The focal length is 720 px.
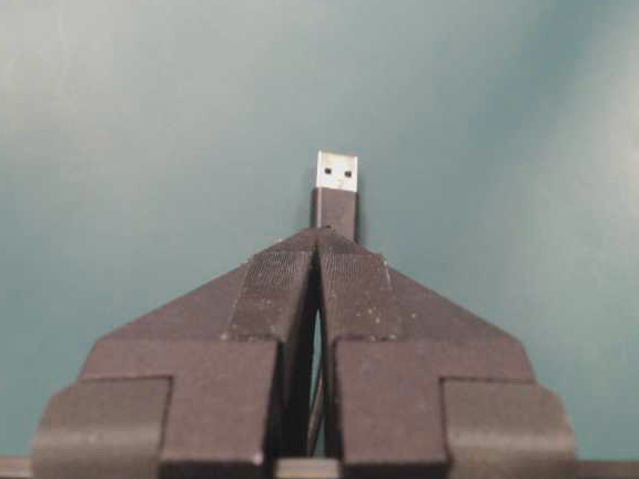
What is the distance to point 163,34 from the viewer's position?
21.0 centimetres

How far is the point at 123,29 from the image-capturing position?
210mm

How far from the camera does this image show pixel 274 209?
0.643 ft

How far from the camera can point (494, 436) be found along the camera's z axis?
7.3 cm

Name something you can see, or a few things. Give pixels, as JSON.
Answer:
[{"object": "USB", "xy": [336, 186]}]

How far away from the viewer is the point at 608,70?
220 millimetres

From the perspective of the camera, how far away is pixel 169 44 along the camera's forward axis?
0.210 meters

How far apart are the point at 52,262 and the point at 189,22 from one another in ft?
0.265

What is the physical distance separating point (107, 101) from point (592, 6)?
0.499 feet

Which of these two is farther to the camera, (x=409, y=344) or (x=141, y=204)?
(x=141, y=204)

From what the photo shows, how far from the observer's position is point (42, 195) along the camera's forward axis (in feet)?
0.629

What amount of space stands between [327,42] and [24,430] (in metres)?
0.134

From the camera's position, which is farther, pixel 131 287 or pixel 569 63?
pixel 569 63

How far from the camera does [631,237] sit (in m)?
0.203

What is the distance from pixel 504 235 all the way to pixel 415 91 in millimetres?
50

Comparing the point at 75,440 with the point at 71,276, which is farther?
the point at 71,276

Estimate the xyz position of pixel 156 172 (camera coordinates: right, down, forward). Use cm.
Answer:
(-4.4, -1.8, 19.6)

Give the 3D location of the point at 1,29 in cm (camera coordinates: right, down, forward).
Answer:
(-9.0, -6.0, 20.6)
